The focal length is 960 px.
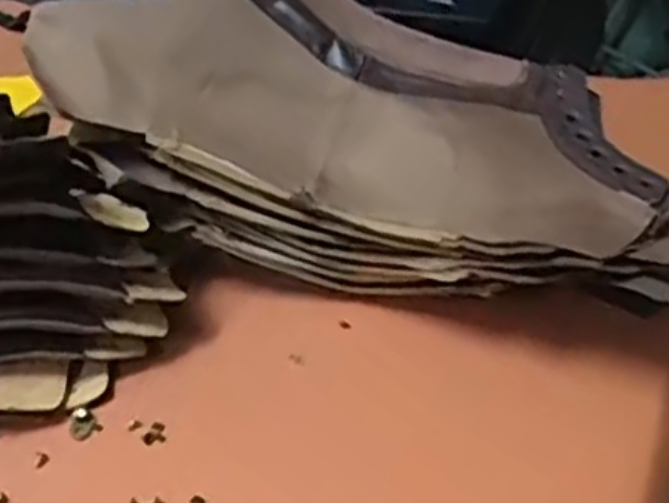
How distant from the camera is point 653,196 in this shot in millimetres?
437

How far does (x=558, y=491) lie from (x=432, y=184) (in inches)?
6.06

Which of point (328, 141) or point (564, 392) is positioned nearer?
point (564, 392)

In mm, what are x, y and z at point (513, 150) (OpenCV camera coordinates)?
(88, -50, 470)

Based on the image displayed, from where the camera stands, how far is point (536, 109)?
492 millimetres

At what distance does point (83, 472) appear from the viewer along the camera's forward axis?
15.79 inches

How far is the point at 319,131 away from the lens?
489 millimetres

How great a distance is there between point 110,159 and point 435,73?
173 millimetres

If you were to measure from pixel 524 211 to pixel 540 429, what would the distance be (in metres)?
0.099

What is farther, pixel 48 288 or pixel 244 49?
pixel 244 49

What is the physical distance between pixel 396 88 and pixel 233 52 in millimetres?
87

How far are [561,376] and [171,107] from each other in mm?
229

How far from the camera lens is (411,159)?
47.3cm

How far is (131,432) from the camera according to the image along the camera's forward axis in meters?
0.421

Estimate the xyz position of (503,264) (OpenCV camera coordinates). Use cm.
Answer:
(7.5, 0.6, 42.4)

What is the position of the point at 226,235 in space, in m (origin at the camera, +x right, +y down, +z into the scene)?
(-0.054, -0.008, 0.490)

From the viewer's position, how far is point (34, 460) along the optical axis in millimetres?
408

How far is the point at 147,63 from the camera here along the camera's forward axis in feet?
1.580

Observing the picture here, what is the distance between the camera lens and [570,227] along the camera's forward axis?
16.83 inches

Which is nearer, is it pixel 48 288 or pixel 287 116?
pixel 48 288

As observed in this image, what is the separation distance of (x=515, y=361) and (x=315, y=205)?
0.123m
